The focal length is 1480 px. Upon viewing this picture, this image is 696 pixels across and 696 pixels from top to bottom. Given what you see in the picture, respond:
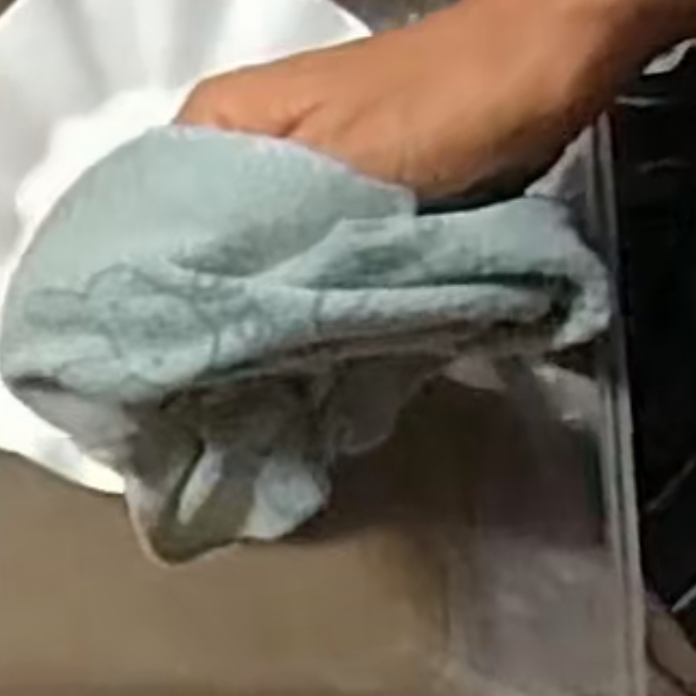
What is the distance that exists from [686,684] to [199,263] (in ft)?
0.827

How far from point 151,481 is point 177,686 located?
0.158 m

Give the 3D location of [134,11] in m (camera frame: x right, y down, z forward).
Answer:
(-0.076, -0.120, 0.516)

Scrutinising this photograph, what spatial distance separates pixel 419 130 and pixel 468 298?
0.130 ft

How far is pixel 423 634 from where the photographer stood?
51.1 centimetres

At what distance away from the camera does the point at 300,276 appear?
32.4 centimetres

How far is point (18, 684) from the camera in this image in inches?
19.79

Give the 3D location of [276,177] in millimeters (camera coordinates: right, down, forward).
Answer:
(-16, -38, 329)

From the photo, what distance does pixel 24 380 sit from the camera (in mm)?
341

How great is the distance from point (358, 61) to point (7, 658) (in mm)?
261

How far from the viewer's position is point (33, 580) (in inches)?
20.03

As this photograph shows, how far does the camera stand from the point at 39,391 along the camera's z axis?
345 mm

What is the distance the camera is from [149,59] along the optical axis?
52.0 centimetres

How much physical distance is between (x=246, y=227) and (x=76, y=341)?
0.047 m

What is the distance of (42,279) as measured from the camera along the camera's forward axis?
341mm

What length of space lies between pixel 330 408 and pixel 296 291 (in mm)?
63

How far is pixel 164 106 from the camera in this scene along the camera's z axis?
520 millimetres

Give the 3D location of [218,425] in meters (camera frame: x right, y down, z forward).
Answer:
(-0.033, 0.019, 0.374)
